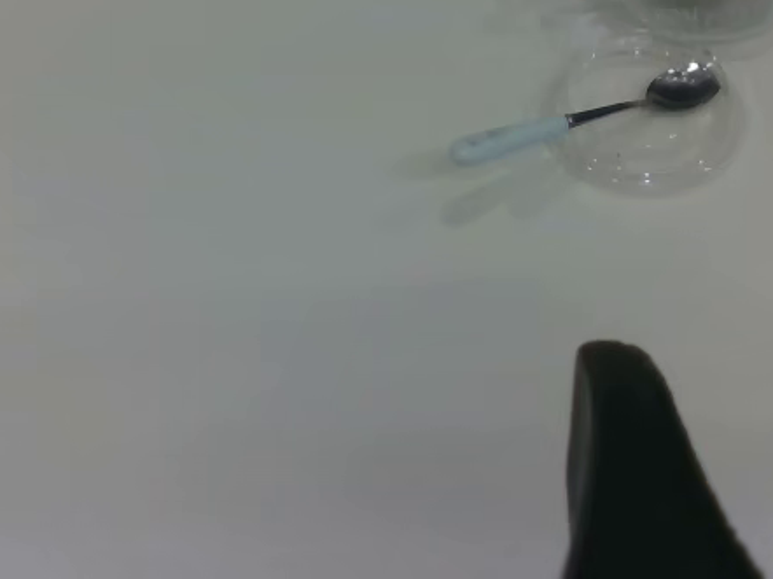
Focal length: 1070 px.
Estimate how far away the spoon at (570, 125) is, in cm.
51.5
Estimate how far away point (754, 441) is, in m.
0.394
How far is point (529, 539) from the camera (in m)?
0.377
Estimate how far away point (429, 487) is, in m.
0.392
